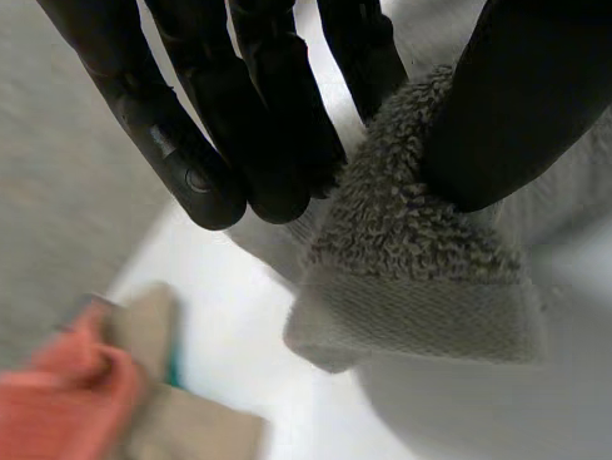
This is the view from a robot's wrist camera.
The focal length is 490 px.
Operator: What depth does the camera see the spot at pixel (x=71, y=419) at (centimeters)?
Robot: 28.3 centimeters.
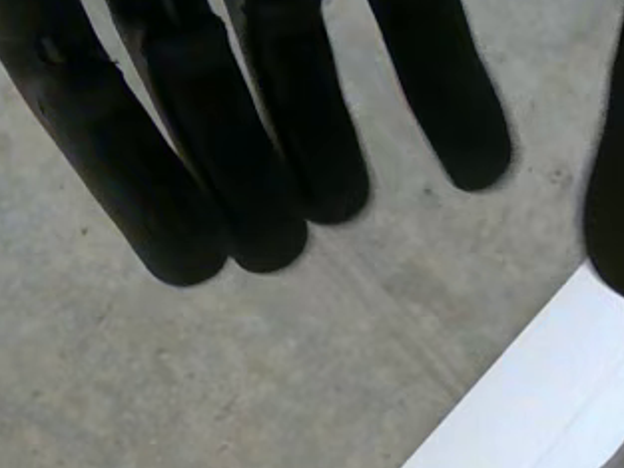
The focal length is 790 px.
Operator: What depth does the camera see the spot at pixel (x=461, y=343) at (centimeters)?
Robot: 68.6 centimeters.
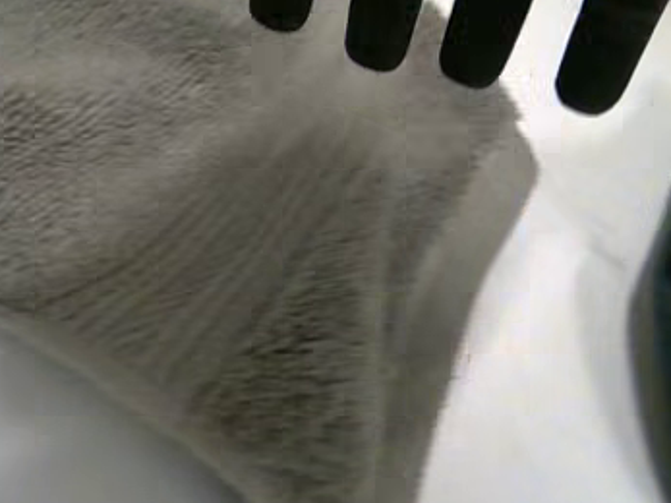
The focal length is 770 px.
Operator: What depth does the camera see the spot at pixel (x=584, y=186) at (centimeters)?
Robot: 32.4 centimeters.
